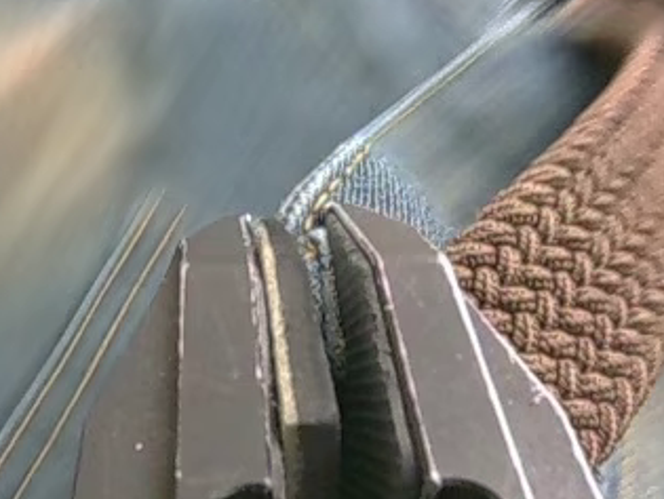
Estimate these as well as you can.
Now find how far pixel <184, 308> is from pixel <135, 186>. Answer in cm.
11.6cm.
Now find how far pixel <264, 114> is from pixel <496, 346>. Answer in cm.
14.7cm.
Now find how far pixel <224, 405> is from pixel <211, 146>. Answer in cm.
14.0cm.
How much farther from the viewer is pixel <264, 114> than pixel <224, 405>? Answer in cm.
14.6cm.
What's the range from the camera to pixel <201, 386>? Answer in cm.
6.3cm.
